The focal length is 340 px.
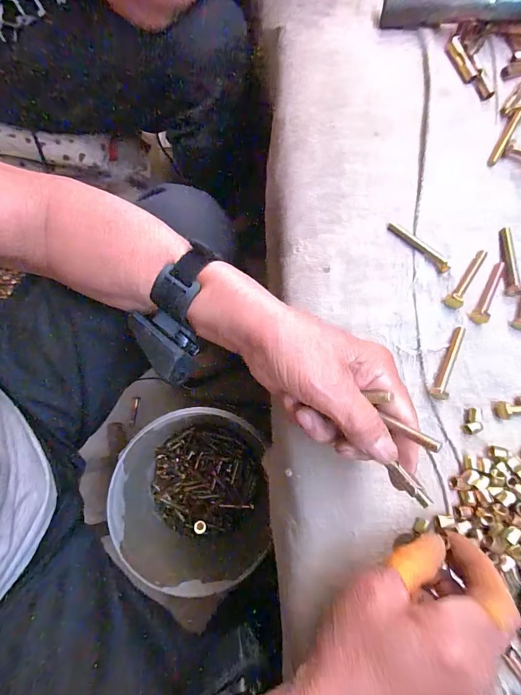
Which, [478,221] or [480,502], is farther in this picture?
[478,221]

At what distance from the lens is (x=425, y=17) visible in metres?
0.374

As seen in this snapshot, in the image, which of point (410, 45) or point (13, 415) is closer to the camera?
point (13, 415)

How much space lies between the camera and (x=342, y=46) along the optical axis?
1.228 ft

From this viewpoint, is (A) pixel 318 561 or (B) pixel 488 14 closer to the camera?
(A) pixel 318 561

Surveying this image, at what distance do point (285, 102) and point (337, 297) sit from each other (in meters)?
0.223

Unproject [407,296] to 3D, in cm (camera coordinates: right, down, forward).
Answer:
(12.8, -4.3, 30.5)

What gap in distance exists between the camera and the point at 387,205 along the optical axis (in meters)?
0.321

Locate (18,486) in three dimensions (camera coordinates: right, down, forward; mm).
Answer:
(-224, 129, 310)

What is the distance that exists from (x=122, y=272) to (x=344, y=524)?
0.832 feet

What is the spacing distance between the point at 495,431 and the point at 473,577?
120 mm

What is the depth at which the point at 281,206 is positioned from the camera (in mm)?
345

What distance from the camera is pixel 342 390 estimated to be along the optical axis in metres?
0.200

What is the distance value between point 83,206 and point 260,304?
0.162 meters

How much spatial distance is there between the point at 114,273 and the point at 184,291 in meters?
0.060

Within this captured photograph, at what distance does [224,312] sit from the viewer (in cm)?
23.8

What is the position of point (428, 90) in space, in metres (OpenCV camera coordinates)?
(0.168, -0.257, 0.358)

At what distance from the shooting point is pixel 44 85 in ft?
1.727

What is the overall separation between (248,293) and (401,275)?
154 millimetres

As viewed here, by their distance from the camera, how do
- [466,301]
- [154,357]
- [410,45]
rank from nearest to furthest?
1. [466,301]
2. [410,45]
3. [154,357]

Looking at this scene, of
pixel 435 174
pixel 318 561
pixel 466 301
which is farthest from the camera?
pixel 435 174

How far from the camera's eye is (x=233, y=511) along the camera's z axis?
647mm

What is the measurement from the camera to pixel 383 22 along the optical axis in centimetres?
38.4
